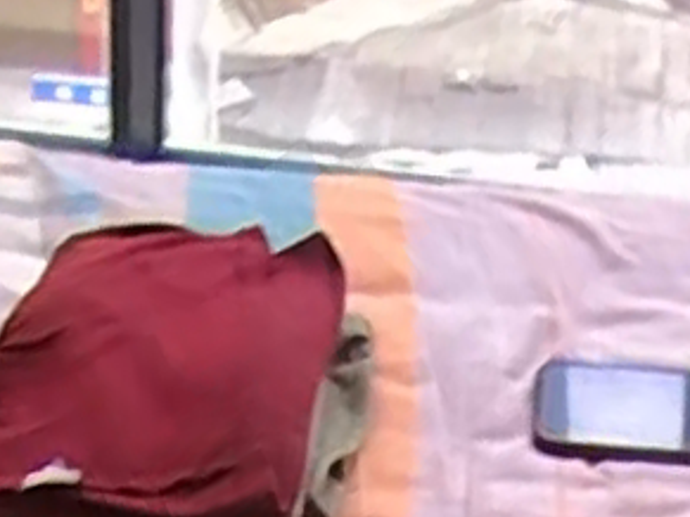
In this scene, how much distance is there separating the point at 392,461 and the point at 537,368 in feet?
0.42

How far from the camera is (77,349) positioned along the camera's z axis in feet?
2.45

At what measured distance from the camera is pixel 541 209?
39.73 inches

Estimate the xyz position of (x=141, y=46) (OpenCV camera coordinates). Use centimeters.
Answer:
(-24.1, -25.1, 165.1)

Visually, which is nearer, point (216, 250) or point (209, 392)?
point (209, 392)

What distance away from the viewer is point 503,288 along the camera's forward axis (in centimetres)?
92.1

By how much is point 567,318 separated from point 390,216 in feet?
0.54

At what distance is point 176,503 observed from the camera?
2.145 ft

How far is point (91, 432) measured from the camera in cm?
68.2

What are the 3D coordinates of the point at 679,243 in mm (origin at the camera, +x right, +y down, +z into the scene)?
(224, -10, 954)

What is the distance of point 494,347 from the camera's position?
848 millimetres

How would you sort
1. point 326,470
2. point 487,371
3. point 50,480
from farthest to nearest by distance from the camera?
point 487,371 → point 326,470 → point 50,480

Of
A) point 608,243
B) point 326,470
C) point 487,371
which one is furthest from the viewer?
point 608,243

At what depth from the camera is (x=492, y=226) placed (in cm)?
98.8

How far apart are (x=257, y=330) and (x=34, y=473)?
155 millimetres

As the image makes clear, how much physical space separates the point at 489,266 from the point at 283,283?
19.2 centimetres

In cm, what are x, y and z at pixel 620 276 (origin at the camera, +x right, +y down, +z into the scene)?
(18.0, 1.2, 93.0)

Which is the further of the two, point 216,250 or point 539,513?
point 216,250

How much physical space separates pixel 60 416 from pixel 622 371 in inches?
13.22

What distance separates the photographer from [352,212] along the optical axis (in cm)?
98.6

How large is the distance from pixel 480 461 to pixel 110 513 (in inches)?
8.44

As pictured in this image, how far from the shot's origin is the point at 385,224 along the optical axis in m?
0.98

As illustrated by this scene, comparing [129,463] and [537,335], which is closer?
[129,463]
